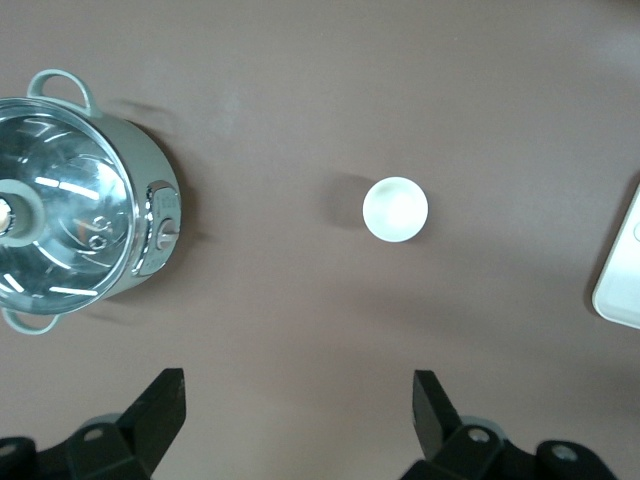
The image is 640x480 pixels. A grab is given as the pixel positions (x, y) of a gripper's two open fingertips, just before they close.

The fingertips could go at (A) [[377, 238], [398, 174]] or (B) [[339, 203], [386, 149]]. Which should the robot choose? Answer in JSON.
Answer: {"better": "A", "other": "misses"}

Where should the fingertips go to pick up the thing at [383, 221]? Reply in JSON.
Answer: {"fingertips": [[375, 238], [404, 176]]}

